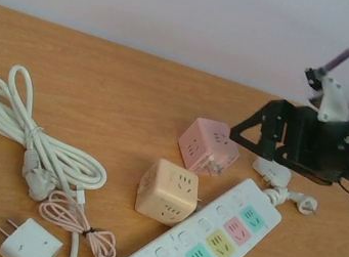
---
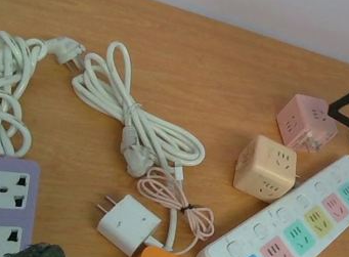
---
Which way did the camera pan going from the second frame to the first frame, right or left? right
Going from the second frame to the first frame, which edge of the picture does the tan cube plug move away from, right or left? right
